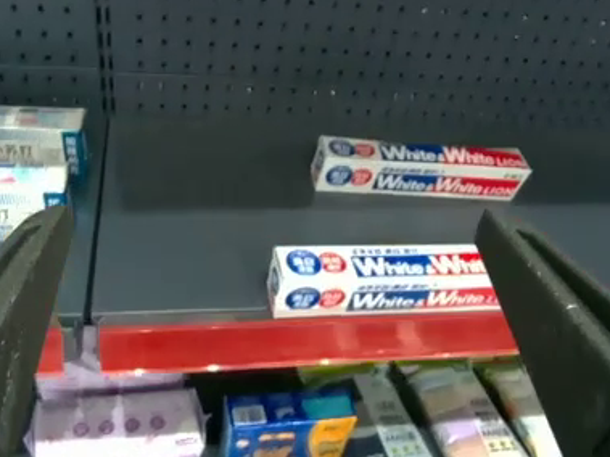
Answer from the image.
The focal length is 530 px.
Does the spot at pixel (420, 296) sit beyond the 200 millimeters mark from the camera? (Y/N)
Y.

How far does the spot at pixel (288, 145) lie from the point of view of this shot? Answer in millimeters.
Close to 595 millimeters.

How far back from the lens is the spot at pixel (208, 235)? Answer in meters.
Depth: 0.460 meters.

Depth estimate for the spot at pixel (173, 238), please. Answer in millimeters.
About 450 millimeters.

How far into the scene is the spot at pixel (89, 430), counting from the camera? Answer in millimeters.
603 millimeters or so.

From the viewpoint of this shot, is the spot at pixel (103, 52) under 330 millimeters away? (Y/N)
N.

